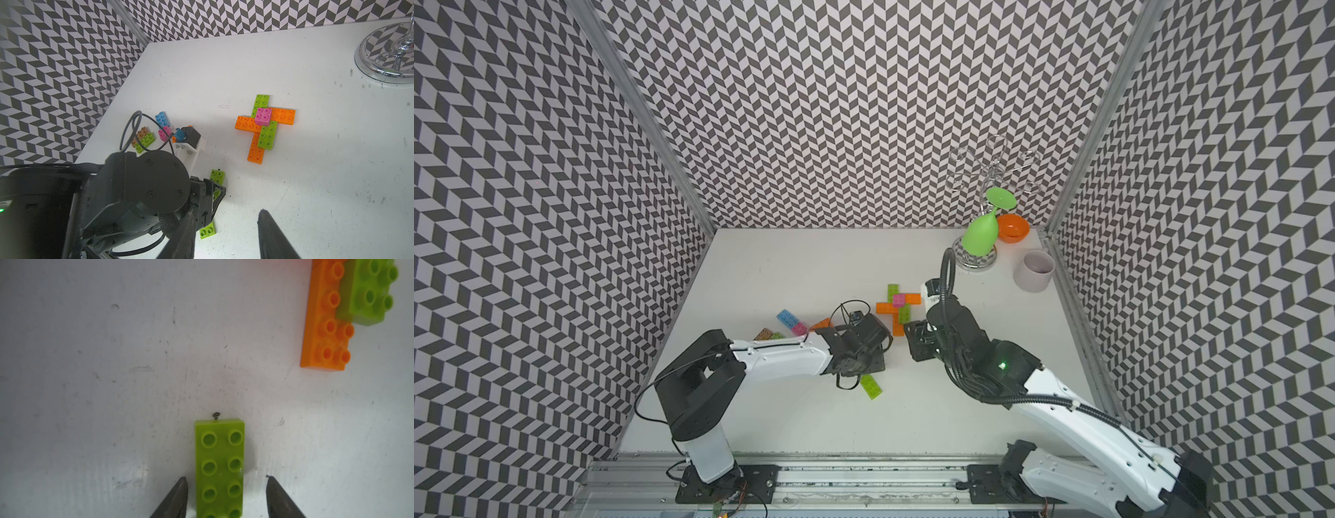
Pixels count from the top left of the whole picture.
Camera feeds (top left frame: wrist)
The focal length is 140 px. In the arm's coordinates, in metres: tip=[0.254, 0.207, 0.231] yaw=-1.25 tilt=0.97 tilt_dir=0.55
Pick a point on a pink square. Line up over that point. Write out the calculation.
Pink square: at (263, 115)
Going straight down, the gripper lands at: (248, 214)
Offset right in the image: about 0.053 m
Offset up in the image: about 0.179 m
Image right, in the arm's axes = (cos(yaw), sin(yaw)) = (cos(-1.25), sin(-1.25)) = (0.315, -0.949)
Image up, in the arm's axes = (-sin(yaw), cos(yaw)) = (0.949, 0.315)
Move = offset right * image right + offset up * image up = 0.053 * (0.315, -0.949) + 0.179 * (0.949, 0.315) = (0.187, 0.006) m
Target = tip + move = (0.254, 0.207) + (0.187, 0.006) = (0.441, 0.213) m
Distance to move = sqrt(0.187^2 + 0.006^2) = 0.187 m
Already lined up (within 0.02 m)? 0.187 >= 0.02, so no
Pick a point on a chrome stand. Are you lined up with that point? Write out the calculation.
Chrome stand: at (381, 67)
Going straight down, the gripper lands at: (248, 214)
Offset right in the image: about 0.276 m
Offset up in the image: about 0.237 m
Image right, in the arm's axes = (cos(yaw), sin(yaw)) = (cos(-1.25), sin(-1.25)) = (0.315, -0.949)
Image up, in the arm's axes = (-sin(yaw), cos(yaw)) = (0.949, 0.315)
Move = offset right * image right + offset up * image up = 0.276 * (0.315, -0.949) + 0.237 * (0.949, 0.315) = (0.312, -0.187) m
Target = tip + move = (0.254, 0.207) + (0.312, -0.187) = (0.566, 0.020) m
Distance to move = sqrt(0.312^2 + (-0.187)^2) = 0.364 m
Lined up (within 0.02 m)? 0.364 >= 0.02, so no
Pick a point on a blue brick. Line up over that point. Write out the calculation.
Blue brick: at (162, 119)
Going straight down, the gripper lands at: (248, 214)
Offset right in the image: about -0.229 m
Offset up in the image: about 0.233 m
Image right, in the arm's axes = (cos(yaw), sin(yaw)) = (cos(-1.25), sin(-1.25)) = (0.315, -0.949)
Image up, in the arm's axes = (-sin(yaw), cos(yaw)) = (0.949, 0.315)
Move = offset right * image right + offset up * image up = -0.229 * (0.315, -0.949) + 0.233 * (0.949, 0.315) = (0.149, 0.291) m
Target = tip + move = (0.254, 0.207) + (0.149, 0.291) = (0.403, 0.498) m
Distance to move = sqrt(0.149^2 + 0.291^2) = 0.327 m
Already lined up (within 0.02 m)? 0.327 >= 0.02, so no
